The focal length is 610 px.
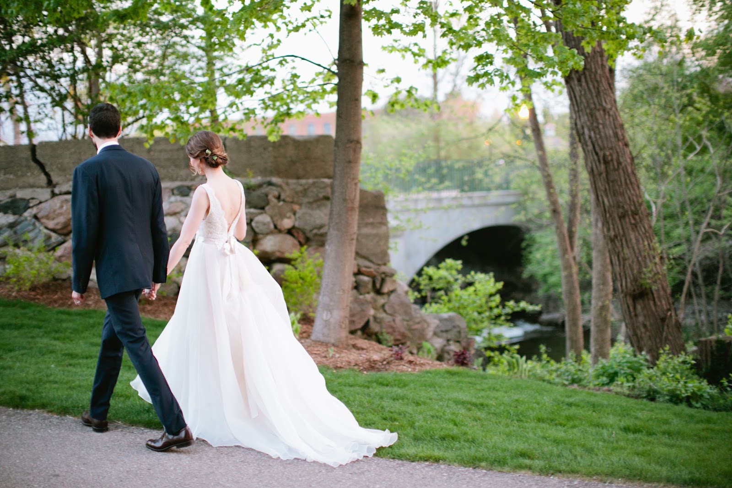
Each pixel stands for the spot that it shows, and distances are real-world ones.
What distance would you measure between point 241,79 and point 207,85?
0.47m

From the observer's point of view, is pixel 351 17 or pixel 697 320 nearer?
pixel 351 17

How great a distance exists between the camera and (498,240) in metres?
28.4

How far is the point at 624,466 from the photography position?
12.5 ft

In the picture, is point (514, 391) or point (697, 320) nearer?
point (514, 391)

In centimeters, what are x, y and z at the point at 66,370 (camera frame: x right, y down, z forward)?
(-274, 115, 562)

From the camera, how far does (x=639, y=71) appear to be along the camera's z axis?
1484 centimetres

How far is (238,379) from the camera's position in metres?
4.09

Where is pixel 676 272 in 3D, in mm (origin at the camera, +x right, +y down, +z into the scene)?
(8933, 810, 17656)

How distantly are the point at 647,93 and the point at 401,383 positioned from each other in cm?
1174

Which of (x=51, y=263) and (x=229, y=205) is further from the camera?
(x=51, y=263)

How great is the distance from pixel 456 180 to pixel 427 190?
1.75 meters

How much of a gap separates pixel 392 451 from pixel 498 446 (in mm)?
743

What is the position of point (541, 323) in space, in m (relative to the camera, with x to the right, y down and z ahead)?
(6.58, 2.97, 22.95)

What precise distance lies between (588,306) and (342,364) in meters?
17.3

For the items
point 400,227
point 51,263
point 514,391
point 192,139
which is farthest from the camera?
point 400,227

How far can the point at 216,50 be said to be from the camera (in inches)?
293

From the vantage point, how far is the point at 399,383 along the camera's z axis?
19.4ft

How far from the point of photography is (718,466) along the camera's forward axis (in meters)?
3.91

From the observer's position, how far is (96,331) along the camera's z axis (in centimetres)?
716

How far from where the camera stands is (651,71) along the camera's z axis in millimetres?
14258

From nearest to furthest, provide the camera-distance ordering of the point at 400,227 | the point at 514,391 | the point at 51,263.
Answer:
the point at 514,391 < the point at 51,263 < the point at 400,227

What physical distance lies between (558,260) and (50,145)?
17.6 metres
